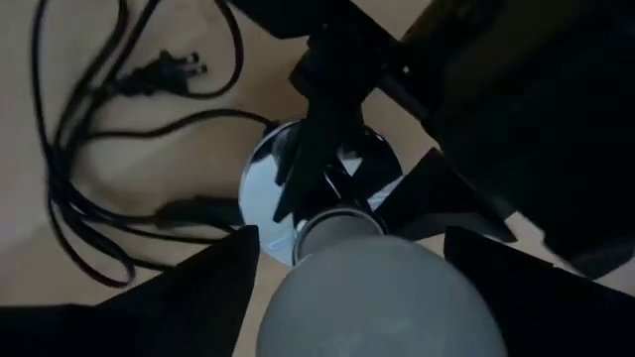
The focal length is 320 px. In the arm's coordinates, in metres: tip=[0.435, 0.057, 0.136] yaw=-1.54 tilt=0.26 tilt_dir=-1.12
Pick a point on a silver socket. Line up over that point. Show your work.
Silver socket: pixel (310, 232)
Spot straight below the gripper: (352, 235)
Offset right in the image: about -0.011 m
Offset up in the image: about -0.006 m
Image right, in the arm's axes = (cos(yaw), sin(yaw)) = (cos(-1.54), sin(-1.54)) = (0.031, -1.000)
Image up, in the arm's axes = (-sin(yaw), cos(yaw)) = (1.000, 0.031)
Move = offset right * image right + offset up * image up = -0.011 * (0.031, -1.000) + (-0.006) * (1.000, 0.031) = (-0.006, 0.011) m
New position = tip + move = (0.435, 0.057) + (-0.006, 0.011) = (0.429, 0.068) m
Distance to move = sqrt((-0.006)^2 + 0.011^2) = 0.013 m
Already lined up (within 0.02 m)? 0.013 < 0.02, so yes
